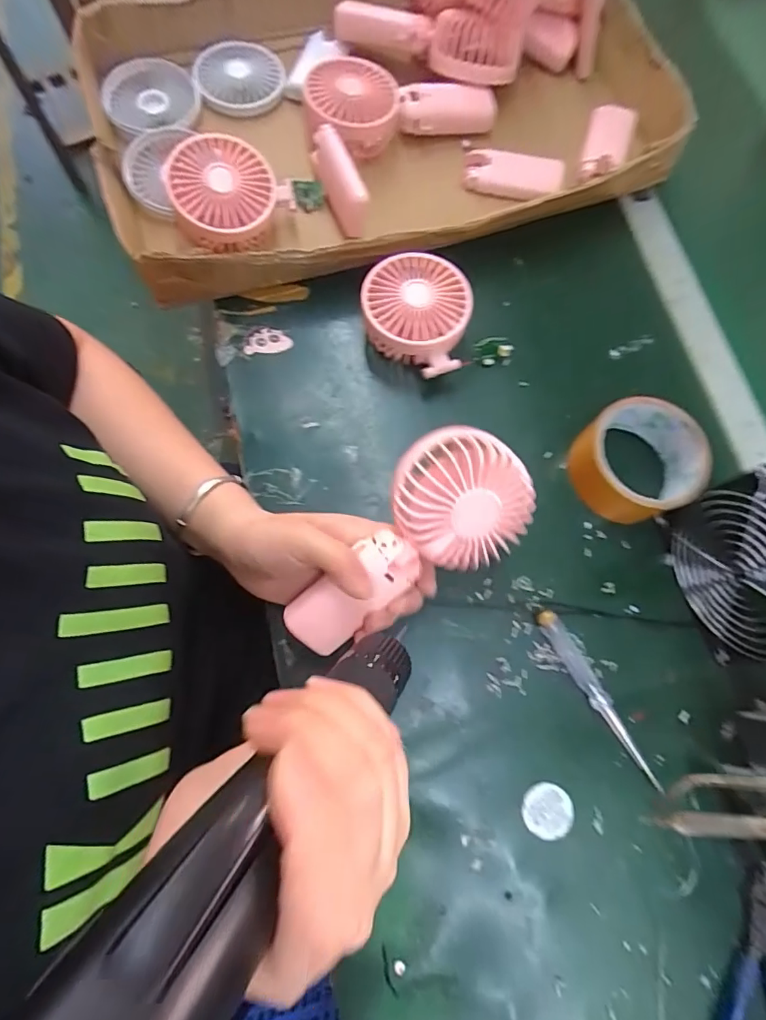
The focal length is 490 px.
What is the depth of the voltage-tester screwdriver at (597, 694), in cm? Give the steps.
Opposite edges: (542, 609), (660, 792)
Actual size parallel to the image plane ≈ 15.6 cm
Size in the image = √((660 - 542)² + (792 - 609)²) = 218 px
Depth = focal length · actual size / size in the image = 490 · 15.6 / 218 = 35.1 cm
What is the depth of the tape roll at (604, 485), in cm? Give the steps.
Opposite edges: (566, 459), (712, 459)
Actual size parallel to the image plane ≈ 11.5 cm
Size in the image = 712 - 566 = 146 px
Depth = focal length · actual size / size in the image = 490 · 11.5 / 146 = 38.6 cm
